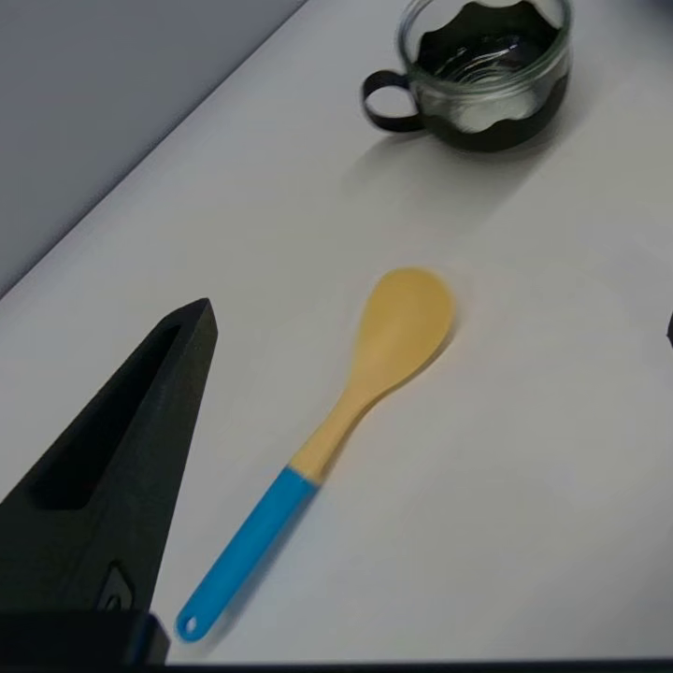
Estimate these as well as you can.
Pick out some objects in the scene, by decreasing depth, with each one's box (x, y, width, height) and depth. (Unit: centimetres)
- glass cup: [362, 0, 210, 151], 30.5 cm
- wooden spoon: [177, 268, 277, 373], 26.6 cm

